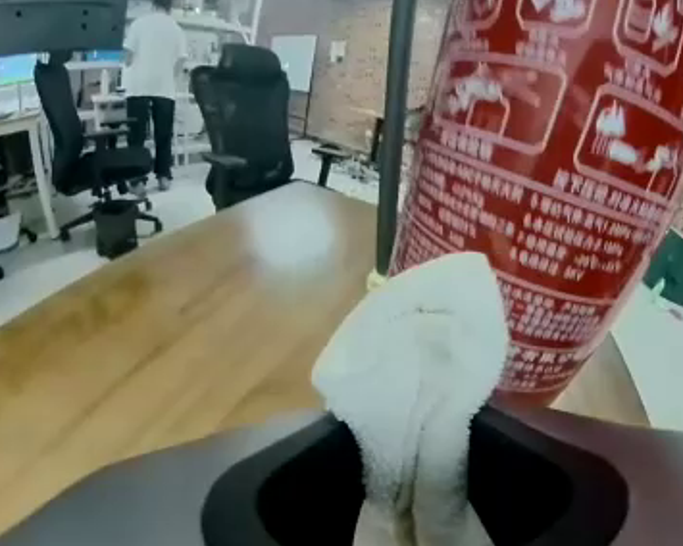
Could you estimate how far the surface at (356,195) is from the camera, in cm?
Approximately 268.5 cm.
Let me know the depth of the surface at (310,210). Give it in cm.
Its depth is about 47.3 cm.
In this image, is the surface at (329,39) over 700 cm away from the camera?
No.
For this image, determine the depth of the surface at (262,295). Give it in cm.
About 28.9 cm from the camera.
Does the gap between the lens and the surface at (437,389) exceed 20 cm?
No.
